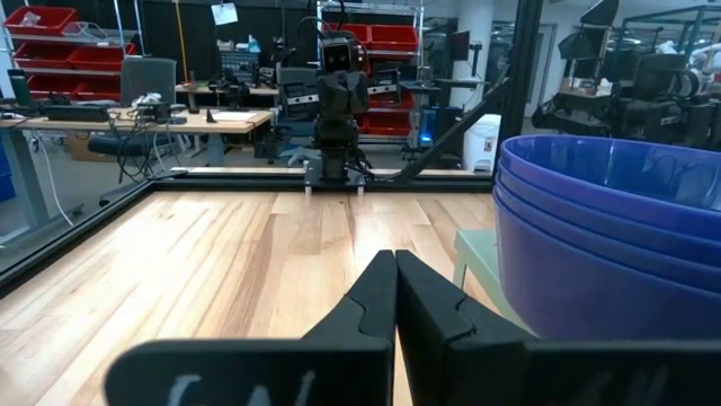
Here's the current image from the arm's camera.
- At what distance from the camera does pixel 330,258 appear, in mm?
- About 494 mm.
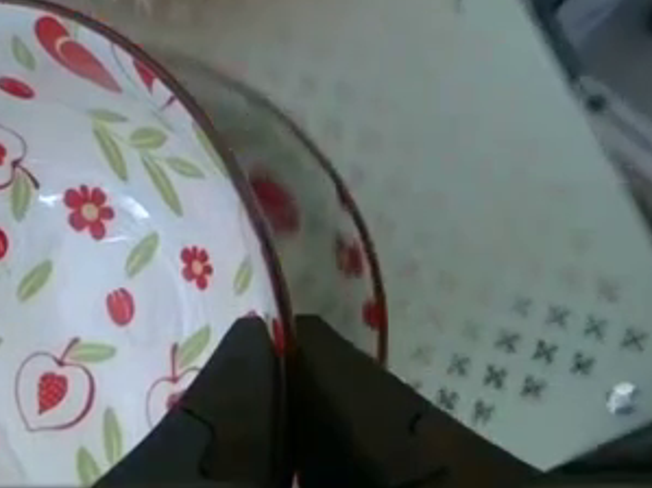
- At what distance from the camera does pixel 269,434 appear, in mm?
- About 70 mm.
